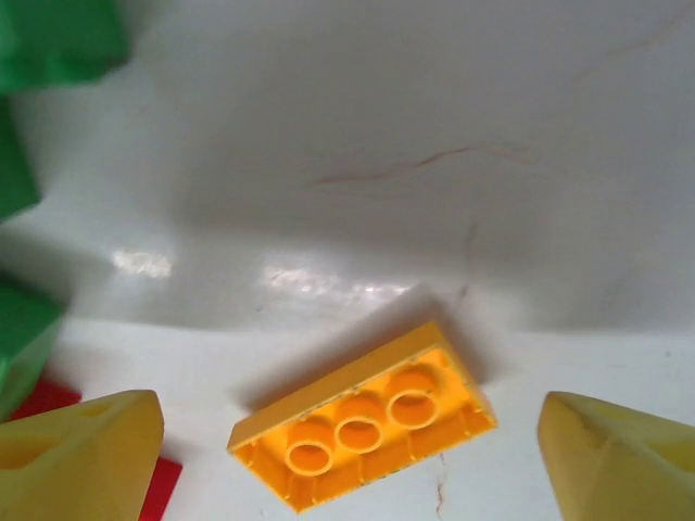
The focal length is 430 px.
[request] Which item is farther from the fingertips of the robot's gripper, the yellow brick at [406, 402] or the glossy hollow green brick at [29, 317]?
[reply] glossy hollow green brick
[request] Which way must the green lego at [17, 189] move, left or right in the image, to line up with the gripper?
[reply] right
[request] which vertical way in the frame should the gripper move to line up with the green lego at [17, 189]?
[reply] up
